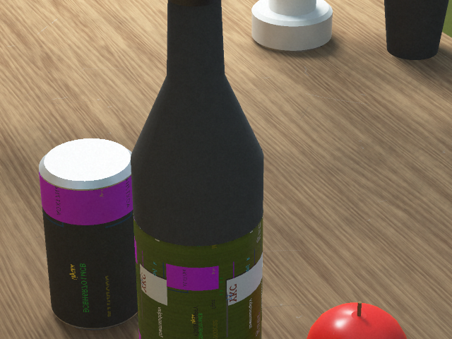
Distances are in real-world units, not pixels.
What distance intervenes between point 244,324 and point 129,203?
14.3cm

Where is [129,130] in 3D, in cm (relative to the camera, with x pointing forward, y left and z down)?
(112.0, 8.8, -3.6)

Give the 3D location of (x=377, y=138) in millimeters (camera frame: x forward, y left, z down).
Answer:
(1106, -136, -28)

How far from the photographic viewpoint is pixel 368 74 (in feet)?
4.002

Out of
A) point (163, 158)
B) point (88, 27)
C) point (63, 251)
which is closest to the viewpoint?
point (163, 158)

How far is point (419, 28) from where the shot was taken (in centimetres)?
122.7

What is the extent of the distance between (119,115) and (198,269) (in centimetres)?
47.3

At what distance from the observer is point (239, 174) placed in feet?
2.211

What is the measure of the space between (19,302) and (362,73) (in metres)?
0.477

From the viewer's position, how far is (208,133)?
2.178ft

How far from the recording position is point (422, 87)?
1.195 m

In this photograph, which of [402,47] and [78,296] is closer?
[78,296]

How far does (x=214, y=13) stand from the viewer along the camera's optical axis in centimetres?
64.5

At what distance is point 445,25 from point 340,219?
253.9 cm

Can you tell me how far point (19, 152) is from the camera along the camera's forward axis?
1086 millimetres

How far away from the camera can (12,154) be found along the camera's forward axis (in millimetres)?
1083

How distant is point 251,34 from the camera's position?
1.293 m

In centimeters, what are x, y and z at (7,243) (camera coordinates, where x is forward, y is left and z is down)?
(96.0, 17.1, 5.8)

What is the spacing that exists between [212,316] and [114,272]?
0.147m

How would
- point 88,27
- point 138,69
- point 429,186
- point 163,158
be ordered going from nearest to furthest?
1. point 163,158
2. point 429,186
3. point 138,69
4. point 88,27

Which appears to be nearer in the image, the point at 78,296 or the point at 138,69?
the point at 78,296

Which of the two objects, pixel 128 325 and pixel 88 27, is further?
pixel 88 27

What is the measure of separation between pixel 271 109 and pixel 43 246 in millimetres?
296
